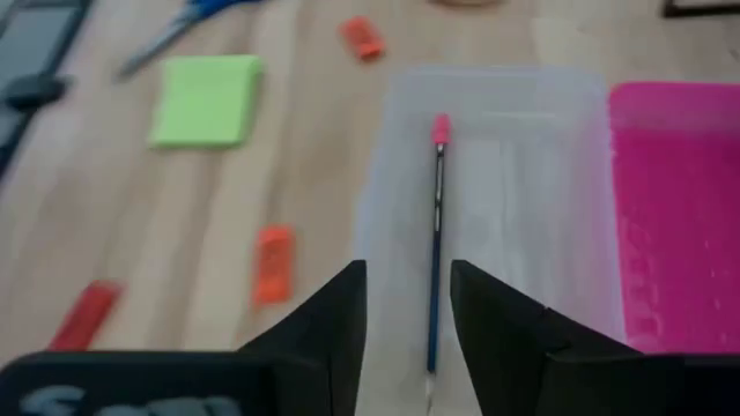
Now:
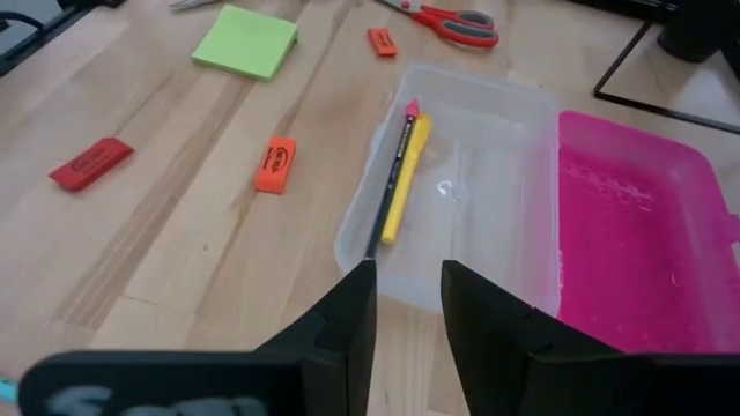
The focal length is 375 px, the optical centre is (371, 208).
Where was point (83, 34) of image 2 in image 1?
[37, 148]
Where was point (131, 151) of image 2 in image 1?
[117, 294]
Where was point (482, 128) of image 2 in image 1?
[514, 127]
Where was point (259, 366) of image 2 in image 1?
on the gripper
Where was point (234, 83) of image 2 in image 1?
[203, 160]
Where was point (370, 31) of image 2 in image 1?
[344, 27]
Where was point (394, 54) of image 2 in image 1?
[380, 50]
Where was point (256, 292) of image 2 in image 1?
out of view
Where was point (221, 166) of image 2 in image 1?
[215, 283]
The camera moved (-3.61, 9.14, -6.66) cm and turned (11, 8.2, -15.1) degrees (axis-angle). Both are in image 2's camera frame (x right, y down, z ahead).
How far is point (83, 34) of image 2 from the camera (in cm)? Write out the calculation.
Same point in image 1: (37, 148)
Lens distortion: small
Corrected for the turn = (37, 148) rotated by (-11, -8.2, 15.1) degrees = (-35, 115)
Disparity in x = -35 − 83 = -118 px
Pixels from centre = -35 − 371 = -406 px
Depth = (focal length × move right − pixels from centre × move ahead) ÷ disparity = (375 × (-3.61) − (-406) × (-6.66)) ÷ (-118) = (-1353.75 − 2703.96) ÷ (-118) = -4057.71 ÷ (-118) = 34.4 cm
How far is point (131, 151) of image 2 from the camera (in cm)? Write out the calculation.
Same point in image 1: (117, 294)
Lens distortion: small
Corrected for the turn = (117, 294) rotated by (-11, -8.2, 15.1) degrees = (-14, 298)
Disparity in y = 298 − 151 = 147 px
Pixels from centre = 298 − 208 = 90 px
Depth = (focal length × move down − pixels from centre × move ahead) ÷ disparity = (375 × 9.14 − 90 × (-6.66)) ÷ 147 = (3427.5 − (-599.4)) ÷ 147 = 4026.9 ÷ 147 = 27.4 cm
